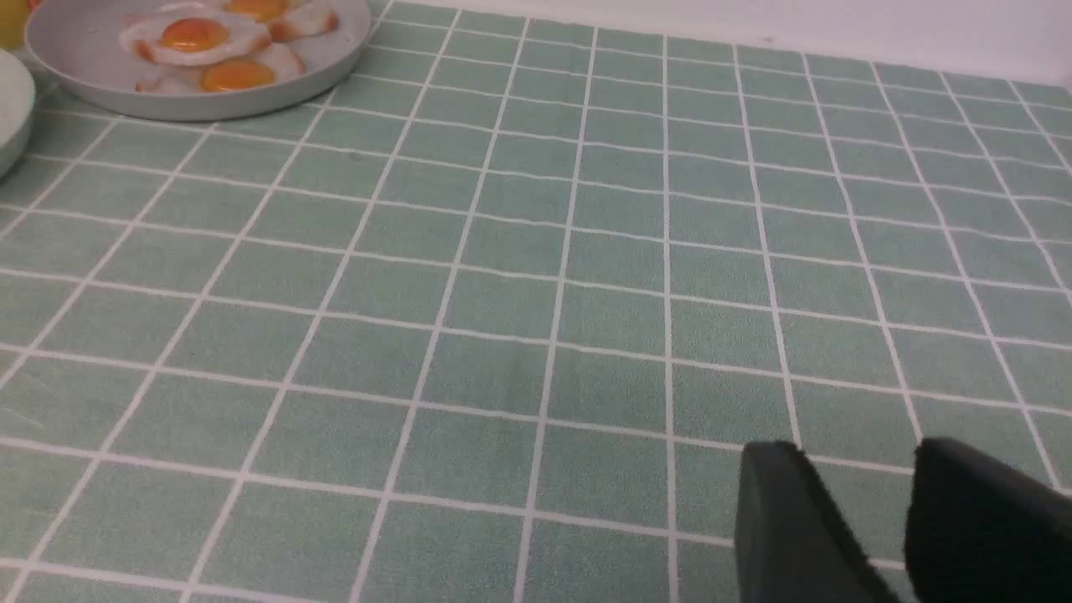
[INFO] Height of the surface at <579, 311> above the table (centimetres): 0.0
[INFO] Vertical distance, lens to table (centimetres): 22.5
